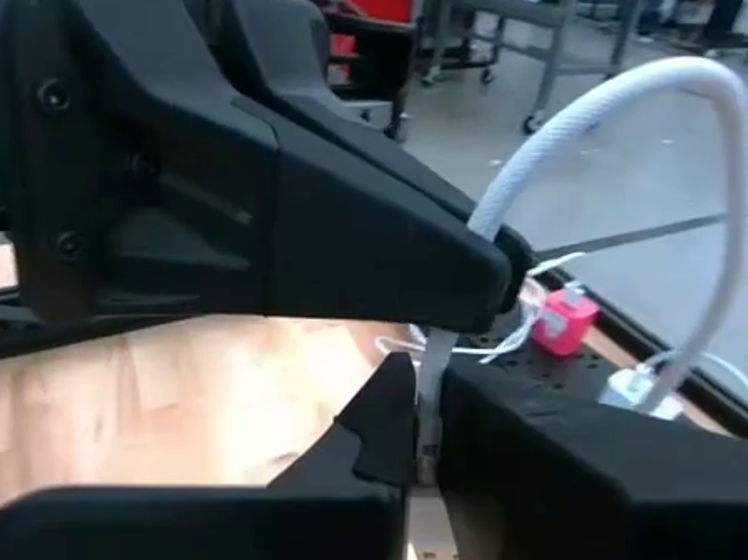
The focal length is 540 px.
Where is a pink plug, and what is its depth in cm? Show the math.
Location: (570, 311)
Edges: (550, 349), (581, 287)
Size in the image = √((581 − 550)² + (349 − 287)²) = 69 px
True size ≈ 5.5 cm
Depth = focal length × true size ÷ size in the image = 540 × 5.5 ÷ 69 = 43.0 cm
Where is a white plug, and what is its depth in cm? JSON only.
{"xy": [630, 383], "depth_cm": 34.7}
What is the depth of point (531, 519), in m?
0.06
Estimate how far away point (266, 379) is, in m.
0.43
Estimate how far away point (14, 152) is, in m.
0.09
